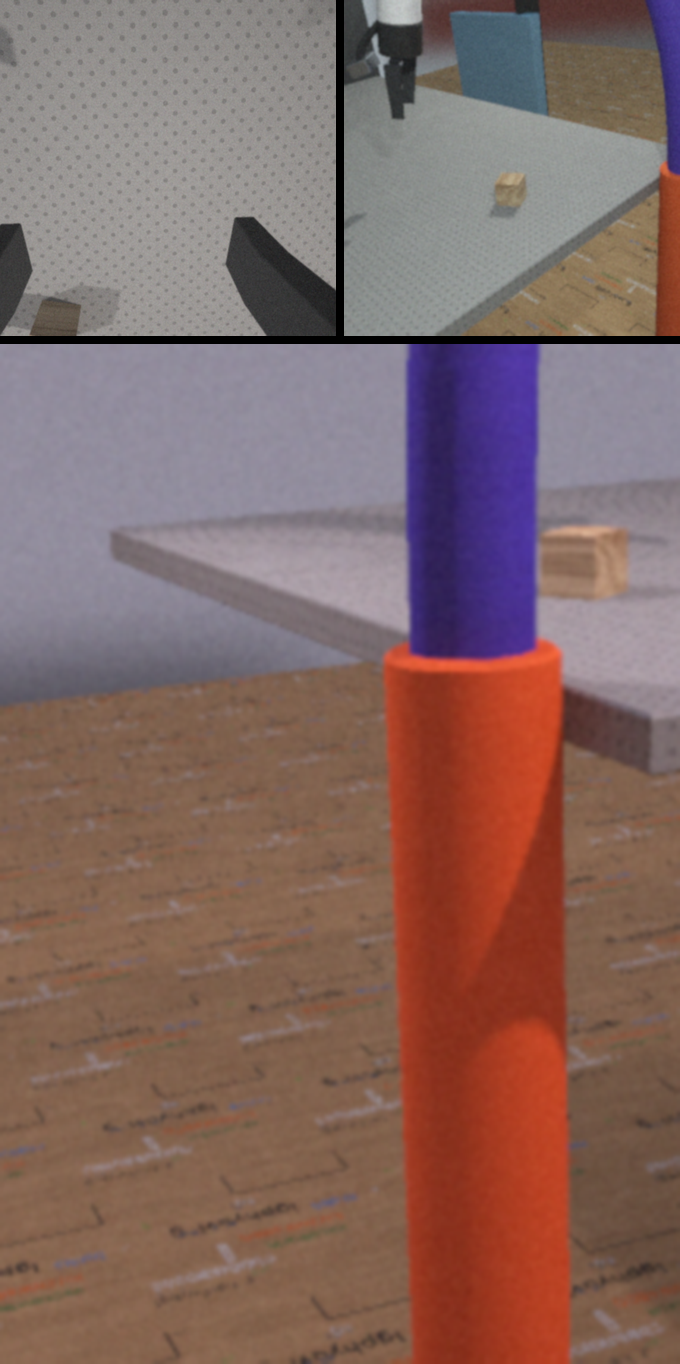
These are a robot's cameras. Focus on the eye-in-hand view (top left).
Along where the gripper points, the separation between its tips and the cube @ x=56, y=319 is 0.10 m.
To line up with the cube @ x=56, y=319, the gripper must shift left.
